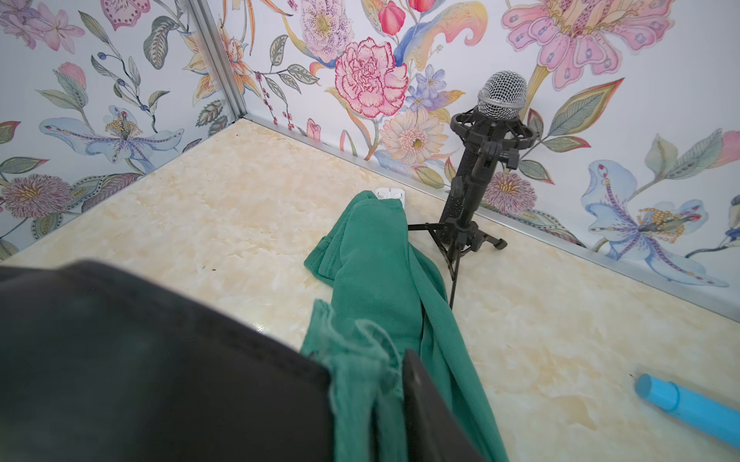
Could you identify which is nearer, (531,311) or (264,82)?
(531,311)

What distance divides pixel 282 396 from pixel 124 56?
748mm

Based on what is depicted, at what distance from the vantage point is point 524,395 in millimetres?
295

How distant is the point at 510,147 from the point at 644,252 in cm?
30.5

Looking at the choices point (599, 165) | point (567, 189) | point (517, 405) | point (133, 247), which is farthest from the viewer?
point (133, 247)

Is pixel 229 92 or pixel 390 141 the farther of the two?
pixel 229 92

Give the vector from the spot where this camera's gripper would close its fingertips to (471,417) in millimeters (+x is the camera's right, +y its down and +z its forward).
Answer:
(112, 137, 170)

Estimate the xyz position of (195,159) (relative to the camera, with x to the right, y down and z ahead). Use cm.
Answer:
(-38.4, -13.4, 60.0)

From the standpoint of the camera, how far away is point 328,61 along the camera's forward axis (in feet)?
1.63

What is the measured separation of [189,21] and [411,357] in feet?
2.62

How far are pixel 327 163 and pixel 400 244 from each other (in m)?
0.29

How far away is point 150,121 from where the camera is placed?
0.60m

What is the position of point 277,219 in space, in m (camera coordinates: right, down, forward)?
(-0.154, -0.004, 0.476)

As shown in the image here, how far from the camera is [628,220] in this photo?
37.0cm

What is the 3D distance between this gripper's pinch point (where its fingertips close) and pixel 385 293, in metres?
0.24

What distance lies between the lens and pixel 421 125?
465 millimetres

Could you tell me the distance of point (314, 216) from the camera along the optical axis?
47.7 cm

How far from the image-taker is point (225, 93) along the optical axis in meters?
0.72

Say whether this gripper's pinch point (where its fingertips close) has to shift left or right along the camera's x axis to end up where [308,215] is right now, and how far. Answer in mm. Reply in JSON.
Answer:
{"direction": "left", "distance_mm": 99}

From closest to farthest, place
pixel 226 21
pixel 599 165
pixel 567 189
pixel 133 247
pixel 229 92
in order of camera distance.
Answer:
pixel 599 165, pixel 567 189, pixel 133 247, pixel 226 21, pixel 229 92

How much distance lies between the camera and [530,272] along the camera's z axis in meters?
0.39

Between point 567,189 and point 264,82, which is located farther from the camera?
point 264,82

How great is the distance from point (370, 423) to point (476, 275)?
0.37 metres

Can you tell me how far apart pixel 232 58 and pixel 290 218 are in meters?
0.47

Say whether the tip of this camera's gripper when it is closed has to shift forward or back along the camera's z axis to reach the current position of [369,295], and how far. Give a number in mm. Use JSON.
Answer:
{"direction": "forward", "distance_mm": 233}

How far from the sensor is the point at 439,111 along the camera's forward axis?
0.43 m

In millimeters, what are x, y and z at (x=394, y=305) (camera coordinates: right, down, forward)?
(41, 97, 321)
